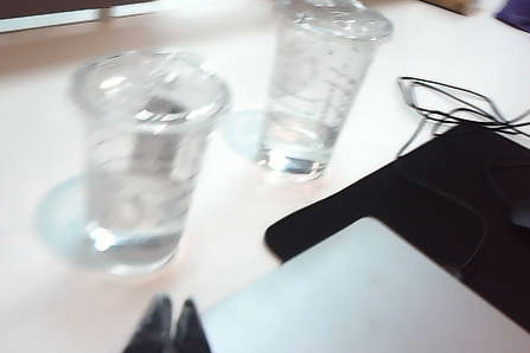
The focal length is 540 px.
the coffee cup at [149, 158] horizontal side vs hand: left
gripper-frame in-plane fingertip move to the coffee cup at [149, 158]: 0.037 m to the left / 0.097 m down
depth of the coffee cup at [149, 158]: 0.307 m
